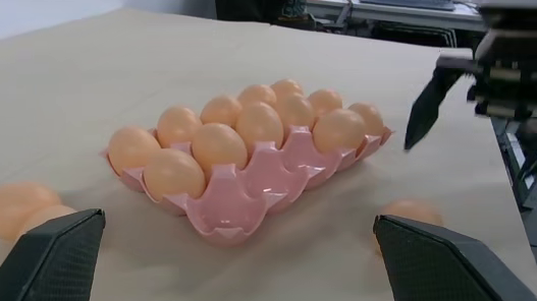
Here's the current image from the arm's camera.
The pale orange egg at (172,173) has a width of 38mm.
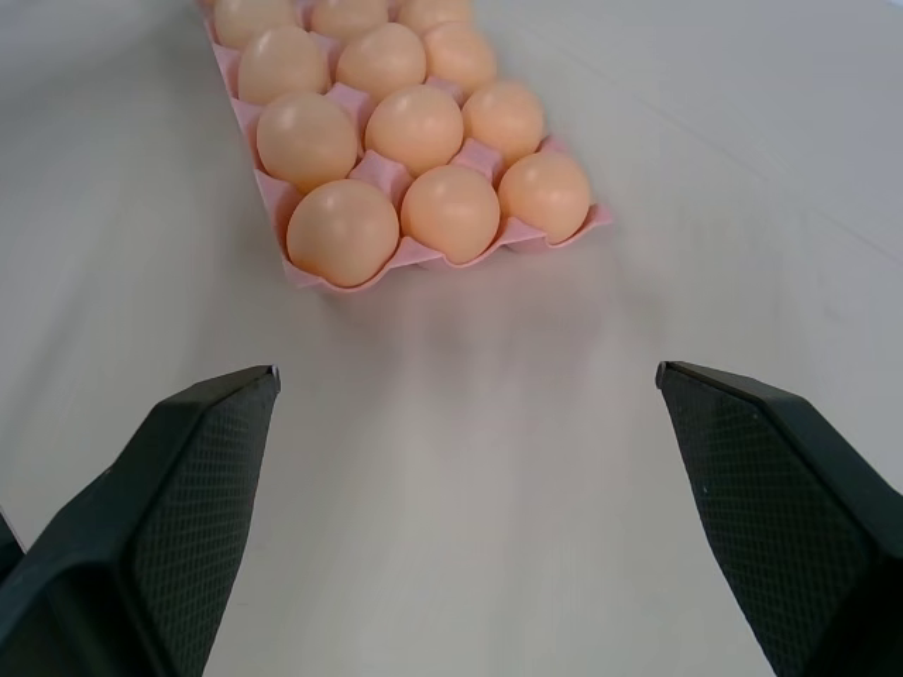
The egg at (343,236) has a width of 36mm.
